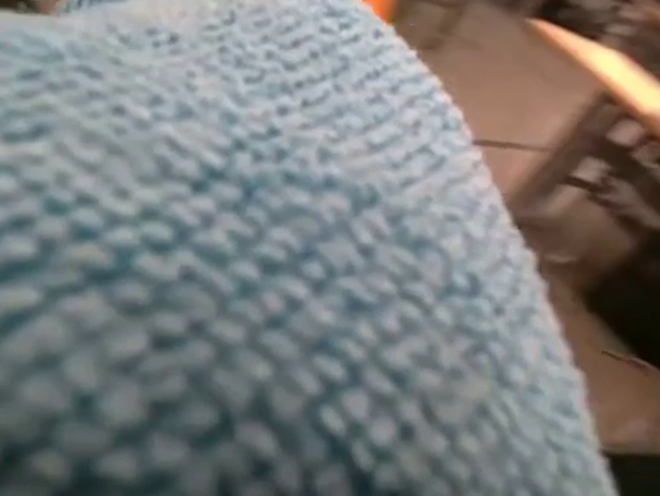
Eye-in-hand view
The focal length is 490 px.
From the camera's viewpoint, the farther of the surface at column 497, row 11 and the surface at column 454, row 51 is the surface at column 497, row 11.
Looking through the camera, the surface at column 584, row 209 is about 2.60 metres away.
Out of the surface at column 596, row 330 and the surface at column 605, row 174, closest to the camera is the surface at column 596, row 330.
By my estimate, the surface at column 547, row 168 is 2.18 metres from the camera.
The image puts the surface at column 630, row 147 at a depth of 2.29 metres.
The Euclidean distance from the surface at column 596, row 330 to the surface at column 605, row 174 measures 0.92 metres.
